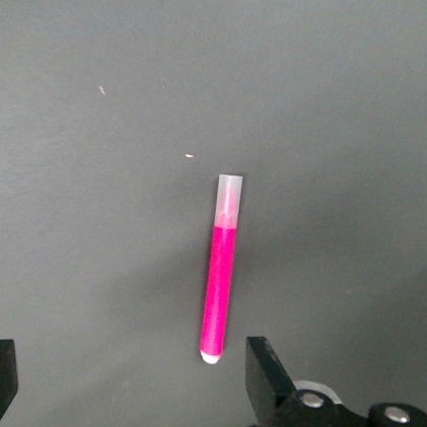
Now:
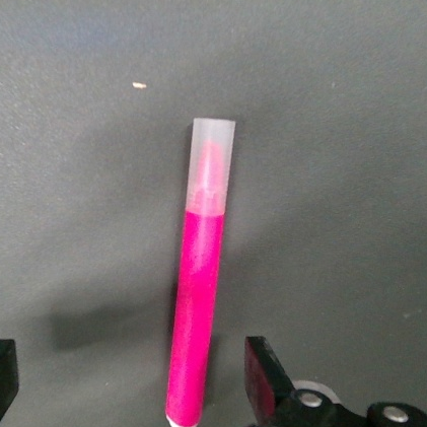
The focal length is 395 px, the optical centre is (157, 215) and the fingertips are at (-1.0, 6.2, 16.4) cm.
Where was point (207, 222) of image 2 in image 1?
[227, 232]
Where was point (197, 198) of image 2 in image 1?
[221, 218]
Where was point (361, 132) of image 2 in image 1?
[323, 182]
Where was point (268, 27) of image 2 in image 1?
[265, 121]
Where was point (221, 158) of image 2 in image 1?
[235, 197]
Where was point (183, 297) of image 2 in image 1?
[212, 275]
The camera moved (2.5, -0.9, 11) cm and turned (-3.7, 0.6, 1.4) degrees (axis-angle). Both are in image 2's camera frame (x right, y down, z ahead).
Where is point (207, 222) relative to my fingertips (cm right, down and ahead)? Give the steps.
Match in image 1: (227, 232)
Lens distortion: small
Corrected for the turn = (227, 232) rotated by (3.7, -0.6, -1.4) degrees = (223, 205)
Disparity in y = 205 - 222 = -17 px
Pixels from centre = 205 - 215 = -10 px
Depth = (focal length × move down - pixels from centre × move ahead) / disparity = (395 × (-0.9) - (-10) × 11) / (-17) = (-355.5 - (-110)) / (-17) = -245.5 / (-17) = 14.4 cm
Right of the camera = (x - centre x) × depth / focal length = (207 - 157) × 14.4 / 395 = 1.8 cm
Down from the camera = (y - centre y) × depth / focal length = (222 - 215) × 14.4 / 395 = 0.3 cm
Offset = (right, down, depth) - fingertips = (1.8, 0.3, 14.4) - (-1.0, 6.2, 16.4) = (2.8, -5.9, -2.0) cm
Between the fingers? no
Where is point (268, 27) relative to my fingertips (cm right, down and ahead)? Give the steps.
Match in image 1: (265, 121)
Lens distortion: small
Corrected for the turn = (265, 121) rotated by (3.7, -0.6, -1.4) degrees = (260, 91)
Disparity in y = 91 - 27 = 64 px
Pixels from centre = 91 - 215 = -124 px
Depth = (focal length × move down - pixels from centre × move ahead) / disparity = (395 × (-0.9) - (-124) × 11) / 64 = (-355.5 - (-1364)) / 64 = 1008.5 / 64 = 15.8 cm
Right of the camera = (x - centre x) × depth / focal length = (268 - 157) × 15.8 / 395 = 4.4 cm
Down from the camera = (y - centre y) × depth / focal length = (27 - 215) × 15.8 / 395 = -7.5 cm
Offset = (right, down, depth) - fingertips = (4.4, -7.5, 15.8) - (-1.0, 6.2, 16.4) = (5.4, -13.7, -0.6) cm
Between the fingers? no
